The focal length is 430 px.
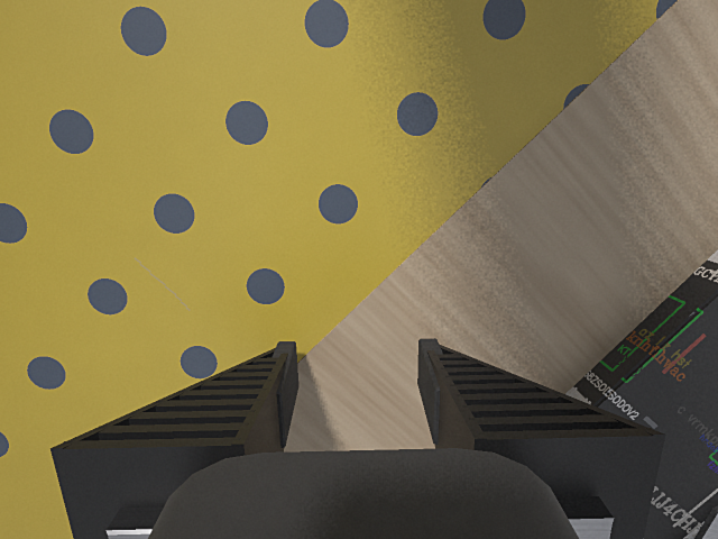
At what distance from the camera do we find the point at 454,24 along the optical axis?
0.408 feet

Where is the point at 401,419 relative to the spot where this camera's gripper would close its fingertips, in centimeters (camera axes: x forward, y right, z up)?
(1.4, 1.6, -2.3)

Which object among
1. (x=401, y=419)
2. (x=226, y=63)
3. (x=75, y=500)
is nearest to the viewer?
(x=75, y=500)

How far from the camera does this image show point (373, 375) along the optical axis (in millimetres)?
152

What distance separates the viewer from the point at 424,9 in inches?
4.85

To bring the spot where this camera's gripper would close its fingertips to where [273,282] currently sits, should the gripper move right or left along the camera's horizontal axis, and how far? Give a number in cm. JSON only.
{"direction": "left", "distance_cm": 2.8}

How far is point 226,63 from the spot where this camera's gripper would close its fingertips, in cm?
9.9

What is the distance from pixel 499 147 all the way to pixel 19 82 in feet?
0.46

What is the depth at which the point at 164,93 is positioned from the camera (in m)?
0.13

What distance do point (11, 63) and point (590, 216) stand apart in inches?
7.02

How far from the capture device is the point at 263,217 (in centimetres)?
13.6

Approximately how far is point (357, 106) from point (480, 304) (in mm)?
76

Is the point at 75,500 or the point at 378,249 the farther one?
the point at 378,249

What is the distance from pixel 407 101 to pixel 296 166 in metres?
0.04

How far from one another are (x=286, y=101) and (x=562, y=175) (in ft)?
0.29

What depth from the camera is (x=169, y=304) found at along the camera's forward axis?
0.14 metres

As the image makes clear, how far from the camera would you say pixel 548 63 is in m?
0.13

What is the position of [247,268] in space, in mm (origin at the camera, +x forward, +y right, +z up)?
(141, -36, 0)

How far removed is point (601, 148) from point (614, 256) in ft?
0.12

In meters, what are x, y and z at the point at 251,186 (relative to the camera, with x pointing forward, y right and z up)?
(0.134, -0.033, 0.025)

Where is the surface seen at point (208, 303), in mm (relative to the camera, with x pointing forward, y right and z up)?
(143, -50, -11)

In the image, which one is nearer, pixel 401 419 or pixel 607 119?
pixel 607 119

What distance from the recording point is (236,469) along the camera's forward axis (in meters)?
0.07

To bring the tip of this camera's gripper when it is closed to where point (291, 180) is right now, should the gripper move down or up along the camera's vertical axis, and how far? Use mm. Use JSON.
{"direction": "up", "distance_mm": 59}

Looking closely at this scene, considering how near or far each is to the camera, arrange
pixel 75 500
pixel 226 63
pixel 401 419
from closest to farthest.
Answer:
pixel 75 500, pixel 226 63, pixel 401 419

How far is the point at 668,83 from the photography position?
131 millimetres
